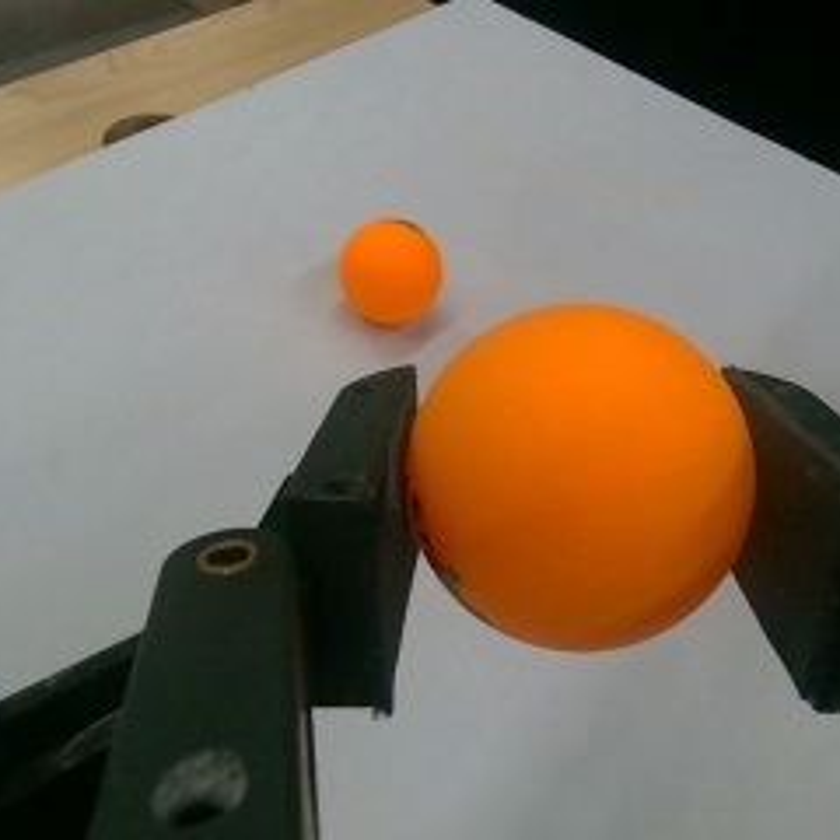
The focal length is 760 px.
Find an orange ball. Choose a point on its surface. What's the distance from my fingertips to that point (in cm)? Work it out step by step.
Where the fingertips would meet: at (557, 433), depth ≈ 11.2 cm
Orange ball: at (390, 253), depth ≈ 28.2 cm
Forward = object depth - fingertip depth = 28.2 - 11.2 = 17.0 cm
Right of the fingertips ≈ -4.7 cm
Down from the fingertips ≈ -6.4 cm
Straight-line distance = √(forward² + right² + down²) = √(17.0² + (-4.7)² + (-6.4)²) = 18.8 cm
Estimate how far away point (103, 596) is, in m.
0.221
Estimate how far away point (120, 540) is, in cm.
23.3
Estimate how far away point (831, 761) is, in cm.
22.8
